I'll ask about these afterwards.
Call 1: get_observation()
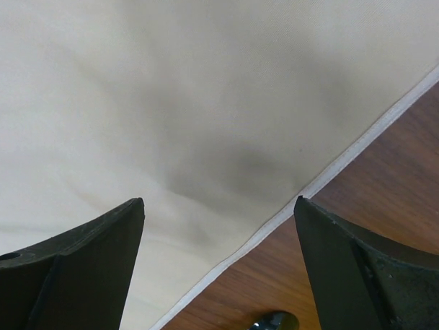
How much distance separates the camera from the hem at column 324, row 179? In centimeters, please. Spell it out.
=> fifteen centimetres
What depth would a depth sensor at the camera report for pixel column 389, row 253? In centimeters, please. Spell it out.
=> seven centimetres
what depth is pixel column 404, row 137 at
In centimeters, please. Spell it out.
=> fourteen centimetres
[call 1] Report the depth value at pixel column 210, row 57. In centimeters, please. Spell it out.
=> thirteen centimetres
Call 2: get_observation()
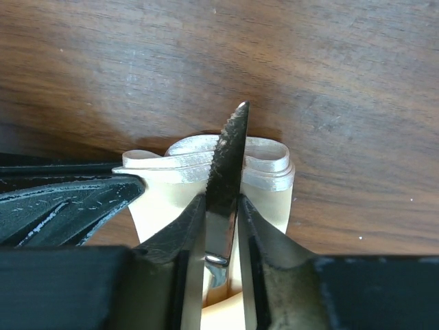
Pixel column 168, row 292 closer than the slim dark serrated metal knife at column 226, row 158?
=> yes
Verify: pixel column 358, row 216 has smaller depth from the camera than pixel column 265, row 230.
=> no
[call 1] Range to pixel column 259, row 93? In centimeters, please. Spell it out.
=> fourteen centimetres
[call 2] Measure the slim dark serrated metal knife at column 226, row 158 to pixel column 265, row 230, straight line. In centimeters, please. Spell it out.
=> five centimetres
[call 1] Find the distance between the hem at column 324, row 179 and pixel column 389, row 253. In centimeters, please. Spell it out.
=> eight centimetres
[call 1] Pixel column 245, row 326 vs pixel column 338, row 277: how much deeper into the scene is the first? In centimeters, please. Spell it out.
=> fourteen centimetres
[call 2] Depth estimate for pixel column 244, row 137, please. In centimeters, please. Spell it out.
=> twelve centimetres
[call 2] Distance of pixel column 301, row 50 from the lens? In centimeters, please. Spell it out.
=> eleven centimetres
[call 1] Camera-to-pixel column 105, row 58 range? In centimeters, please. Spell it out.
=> fourteen centimetres
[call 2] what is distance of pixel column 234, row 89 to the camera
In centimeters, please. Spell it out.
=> twelve centimetres
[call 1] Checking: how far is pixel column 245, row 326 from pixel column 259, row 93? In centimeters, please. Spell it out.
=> twenty centimetres
